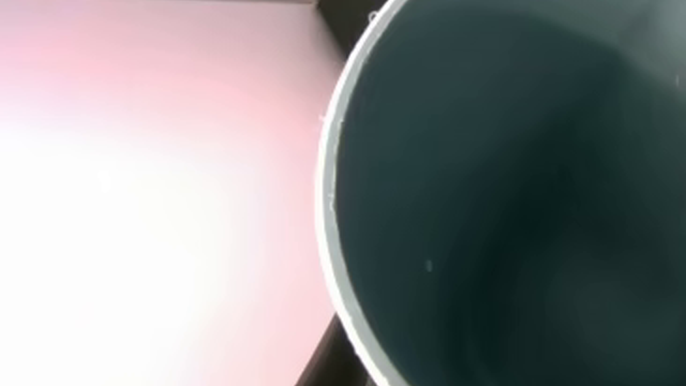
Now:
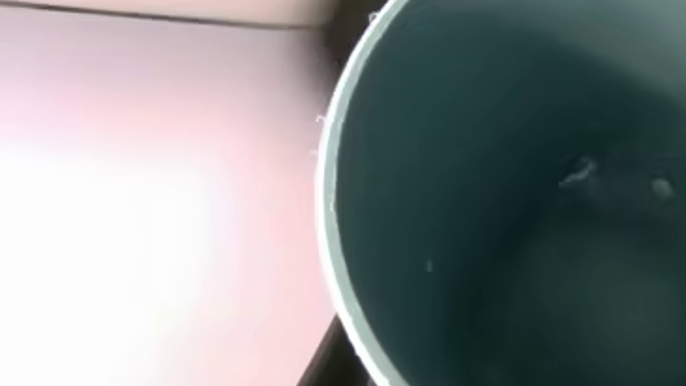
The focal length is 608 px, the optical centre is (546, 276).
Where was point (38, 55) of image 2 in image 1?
[47, 37]
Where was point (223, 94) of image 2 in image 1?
[236, 71]
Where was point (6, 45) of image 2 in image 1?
[15, 29]
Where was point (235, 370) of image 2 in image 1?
[256, 353]
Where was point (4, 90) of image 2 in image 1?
[14, 75]
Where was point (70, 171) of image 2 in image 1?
[83, 155]
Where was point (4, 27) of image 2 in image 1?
[12, 10]
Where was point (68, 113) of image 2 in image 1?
[79, 95]
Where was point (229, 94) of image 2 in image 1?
[242, 71]
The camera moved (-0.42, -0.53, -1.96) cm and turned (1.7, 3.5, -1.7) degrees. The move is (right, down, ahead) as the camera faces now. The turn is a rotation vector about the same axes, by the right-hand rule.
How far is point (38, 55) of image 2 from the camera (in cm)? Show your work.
Same point in image 1: (47, 37)
Lens distortion: too large to triangulate
Estimated depth ≈ 31.2 cm
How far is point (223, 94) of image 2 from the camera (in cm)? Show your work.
Same point in image 1: (236, 71)
Lens distortion: small
With the camera's turn undone = (236, 71) rotated by (-1.7, -3.5, 1.7) degrees = (197, 75)
Disparity in x = 197 − 223 = -26 px
Pixels from centre = 197 − 546 = -349 px
Depth = (focal length × move right − pixels from centre × move ahead) ÷ disparity = (608 × (-0.42) − (-349) × (-1.96)) ÷ (-26) = (-255.36 − 684.04) ÷ (-26) = -939.4 ÷ (-26) = 36.1 cm
